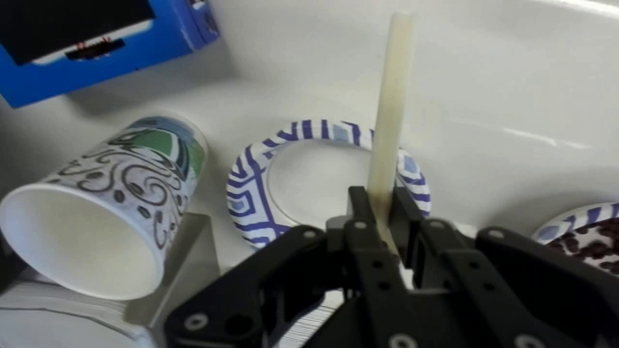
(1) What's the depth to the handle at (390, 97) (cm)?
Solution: Estimated at 15.6 centimetres.
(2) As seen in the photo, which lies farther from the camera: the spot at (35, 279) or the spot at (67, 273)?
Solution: The spot at (35, 279) is further.
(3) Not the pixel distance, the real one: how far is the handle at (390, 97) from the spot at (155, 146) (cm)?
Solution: approx 15.3 centimetres
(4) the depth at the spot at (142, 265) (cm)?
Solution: 21.4 centimetres.
